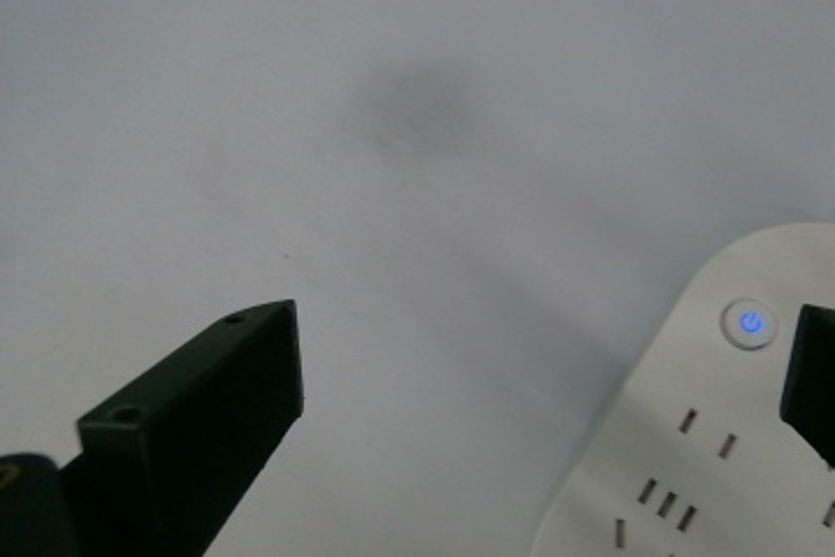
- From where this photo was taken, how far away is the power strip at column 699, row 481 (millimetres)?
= 145
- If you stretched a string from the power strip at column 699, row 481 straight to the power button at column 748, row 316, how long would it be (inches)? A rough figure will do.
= 2
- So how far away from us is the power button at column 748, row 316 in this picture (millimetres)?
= 159
